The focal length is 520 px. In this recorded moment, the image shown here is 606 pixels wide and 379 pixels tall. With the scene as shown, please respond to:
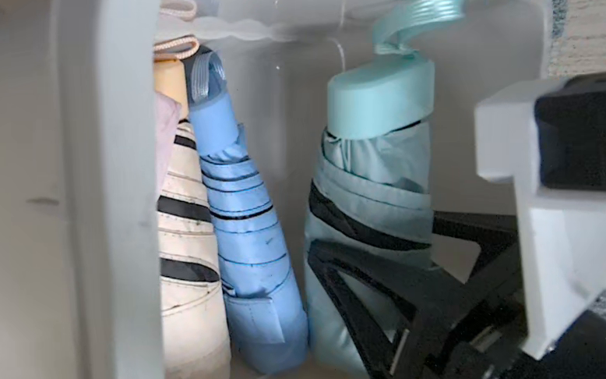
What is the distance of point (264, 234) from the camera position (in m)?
0.27

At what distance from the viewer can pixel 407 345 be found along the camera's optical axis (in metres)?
0.25

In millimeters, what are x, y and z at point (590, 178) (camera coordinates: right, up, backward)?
(86, 2, -197)

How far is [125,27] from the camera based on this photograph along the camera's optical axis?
0.249 feet

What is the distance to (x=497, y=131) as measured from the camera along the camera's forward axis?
0.680ft

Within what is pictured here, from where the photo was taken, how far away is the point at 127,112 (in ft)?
0.25

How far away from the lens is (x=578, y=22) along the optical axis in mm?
611

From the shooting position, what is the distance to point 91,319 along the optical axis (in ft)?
0.26

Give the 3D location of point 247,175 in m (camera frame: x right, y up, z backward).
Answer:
(-0.029, 0.006, -0.253)

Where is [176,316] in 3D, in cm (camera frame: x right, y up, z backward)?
(-5.7, -5.3, -22.6)

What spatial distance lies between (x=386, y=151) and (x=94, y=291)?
203 millimetres

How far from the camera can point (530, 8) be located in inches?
11.06

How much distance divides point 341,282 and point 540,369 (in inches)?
3.44

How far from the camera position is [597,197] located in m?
0.20

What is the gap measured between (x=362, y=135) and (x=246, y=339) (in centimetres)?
11.6

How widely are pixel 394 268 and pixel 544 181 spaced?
3.38 inches

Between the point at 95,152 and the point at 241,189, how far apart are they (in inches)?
6.94

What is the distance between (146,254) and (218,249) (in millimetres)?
172
